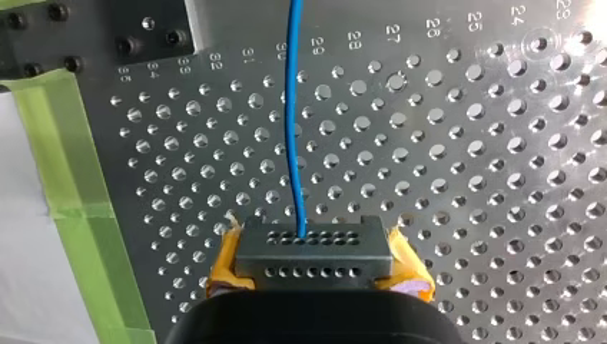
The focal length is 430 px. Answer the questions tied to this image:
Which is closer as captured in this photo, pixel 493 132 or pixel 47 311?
pixel 493 132

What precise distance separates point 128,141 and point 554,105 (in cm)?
24.8

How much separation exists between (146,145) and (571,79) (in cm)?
24.4

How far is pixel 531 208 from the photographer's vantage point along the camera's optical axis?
9.48 inches

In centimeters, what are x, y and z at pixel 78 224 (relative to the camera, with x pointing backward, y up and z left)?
(-30.8, -2.8, 16.2)

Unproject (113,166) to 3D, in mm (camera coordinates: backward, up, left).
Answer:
(-286, 11, 127)

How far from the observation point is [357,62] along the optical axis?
9.18 inches

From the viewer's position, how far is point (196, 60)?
25.0cm

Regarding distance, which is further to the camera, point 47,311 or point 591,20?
point 47,311

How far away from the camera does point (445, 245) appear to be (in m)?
0.259

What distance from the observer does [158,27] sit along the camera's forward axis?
0.243m

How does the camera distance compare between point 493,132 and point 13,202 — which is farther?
point 13,202

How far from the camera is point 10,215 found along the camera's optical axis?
0.318 metres

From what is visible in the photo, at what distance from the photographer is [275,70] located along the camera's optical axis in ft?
0.798

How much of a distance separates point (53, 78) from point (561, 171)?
11.94 inches

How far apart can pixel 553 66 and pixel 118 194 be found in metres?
0.270

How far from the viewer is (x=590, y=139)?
223 millimetres

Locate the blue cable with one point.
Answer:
(291, 106)
